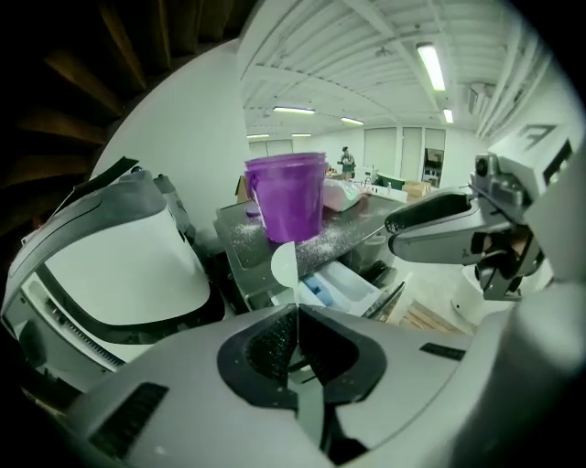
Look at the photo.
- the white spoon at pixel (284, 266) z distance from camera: 13.4 cm
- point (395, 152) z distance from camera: 386.6 cm
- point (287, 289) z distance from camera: 23.1 cm
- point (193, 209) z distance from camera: 126.8 cm
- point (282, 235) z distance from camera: 27.7 cm
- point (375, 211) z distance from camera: 39.0 cm
